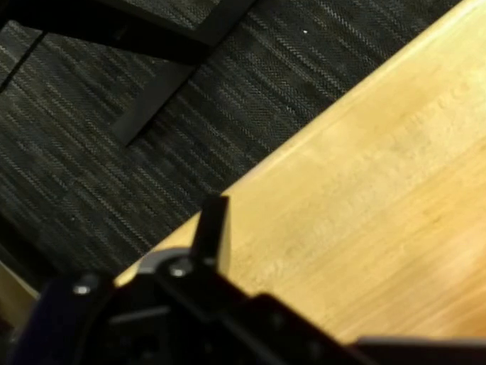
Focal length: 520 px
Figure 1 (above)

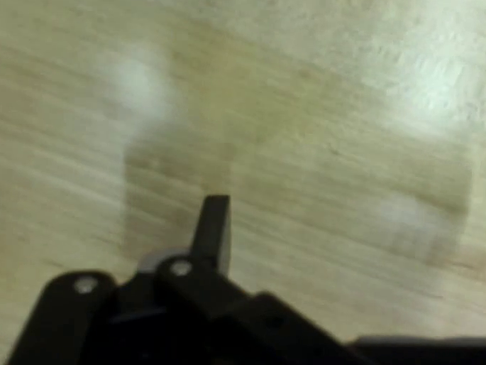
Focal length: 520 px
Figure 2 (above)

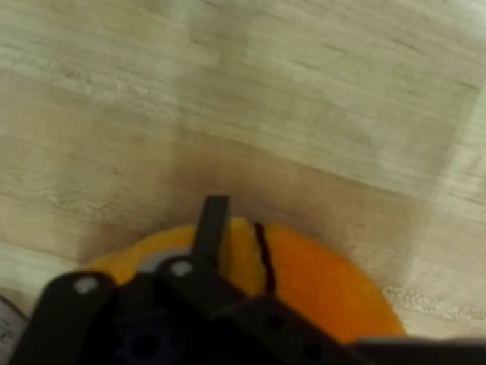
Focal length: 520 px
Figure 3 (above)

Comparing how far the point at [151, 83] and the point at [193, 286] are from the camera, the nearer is the point at [193, 286].
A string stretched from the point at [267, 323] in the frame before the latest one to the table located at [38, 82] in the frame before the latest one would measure 10.4cm.
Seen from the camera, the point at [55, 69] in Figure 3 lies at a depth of 18.0cm.
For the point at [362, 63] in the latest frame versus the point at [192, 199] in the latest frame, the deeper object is the point at [192, 199] in the latest frame.
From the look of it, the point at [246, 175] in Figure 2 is 16.7cm from the camera.
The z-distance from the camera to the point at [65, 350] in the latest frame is 9.1cm.
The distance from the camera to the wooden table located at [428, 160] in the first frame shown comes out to 23.0cm.
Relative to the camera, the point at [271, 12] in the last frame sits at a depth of 16.3cm.
